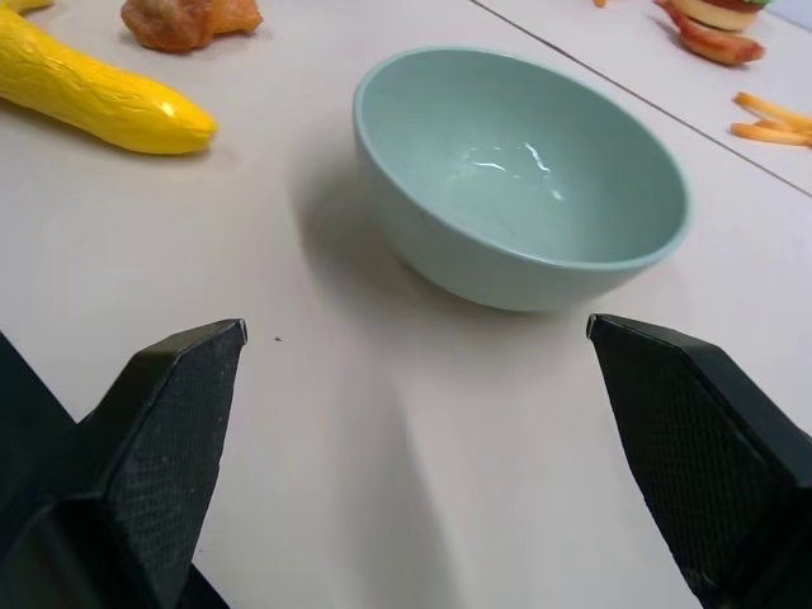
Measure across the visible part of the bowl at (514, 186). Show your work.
Real span ~ 11.5 cm
Endpoints: (354, 128), (677, 246)
Apparent span = sqrt((677 - 354)**2 + (246 - 128)**2) = 344 px
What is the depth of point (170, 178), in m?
0.228
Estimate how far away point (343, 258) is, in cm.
21.6
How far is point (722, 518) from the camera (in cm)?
6.4
